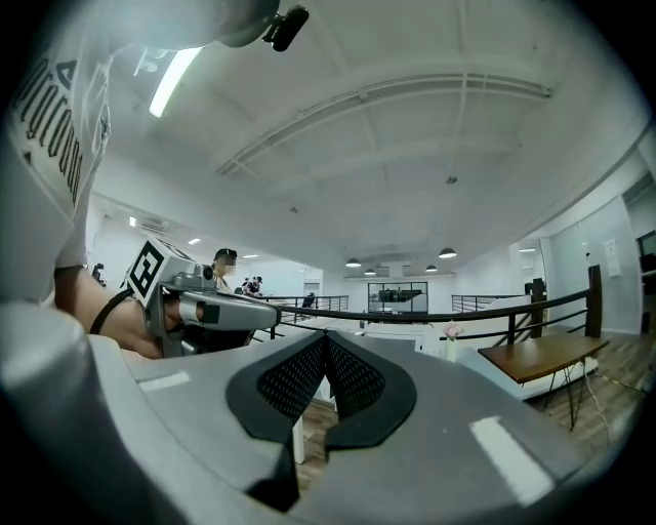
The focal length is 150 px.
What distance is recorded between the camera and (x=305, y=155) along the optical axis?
260.1 cm

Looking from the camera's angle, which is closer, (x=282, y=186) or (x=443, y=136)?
(x=443, y=136)

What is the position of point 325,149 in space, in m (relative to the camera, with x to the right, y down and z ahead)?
(-0.073, -1.948, 2.466)

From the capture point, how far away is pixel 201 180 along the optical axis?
7.623ft

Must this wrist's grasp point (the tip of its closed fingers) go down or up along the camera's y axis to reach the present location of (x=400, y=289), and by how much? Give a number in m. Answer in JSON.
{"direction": "down", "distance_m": 1.567}

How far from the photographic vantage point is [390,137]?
2.11 meters

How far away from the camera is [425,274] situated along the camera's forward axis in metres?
6.89

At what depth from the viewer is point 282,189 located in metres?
3.40

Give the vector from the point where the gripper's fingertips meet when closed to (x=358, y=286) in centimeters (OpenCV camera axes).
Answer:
(141.5, 140.2, 730.4)

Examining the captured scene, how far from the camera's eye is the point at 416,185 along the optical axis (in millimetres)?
3117

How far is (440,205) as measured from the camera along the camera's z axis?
3.68 metres

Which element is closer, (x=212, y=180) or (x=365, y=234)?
(x=212, y=180)

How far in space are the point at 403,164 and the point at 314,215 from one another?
2912 millimetres

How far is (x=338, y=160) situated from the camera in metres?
2.73

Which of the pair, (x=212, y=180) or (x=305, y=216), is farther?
(x=305, y=216)

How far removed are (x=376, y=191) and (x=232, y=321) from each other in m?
3.97

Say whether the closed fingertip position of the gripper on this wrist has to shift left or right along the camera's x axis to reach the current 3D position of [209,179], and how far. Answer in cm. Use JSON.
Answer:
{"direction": "left", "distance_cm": 238.7}

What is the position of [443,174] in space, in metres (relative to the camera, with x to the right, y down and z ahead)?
(2.448, -1.767, 2.652)

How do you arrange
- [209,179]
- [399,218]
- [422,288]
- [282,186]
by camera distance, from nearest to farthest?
[209,179] < [282,186] < [399,218] < [422,288]

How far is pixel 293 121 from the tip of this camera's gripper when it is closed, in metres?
2.45

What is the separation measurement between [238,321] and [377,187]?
12.614 ft

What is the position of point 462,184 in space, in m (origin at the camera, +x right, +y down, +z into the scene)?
(3.117, -1.705, 2.748)

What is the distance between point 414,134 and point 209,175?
3828 mm

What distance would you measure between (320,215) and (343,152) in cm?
235.0

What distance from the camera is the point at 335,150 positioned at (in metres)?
2.48

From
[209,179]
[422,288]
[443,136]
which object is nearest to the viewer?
[443,136]

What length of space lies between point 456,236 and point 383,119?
5.53 metres
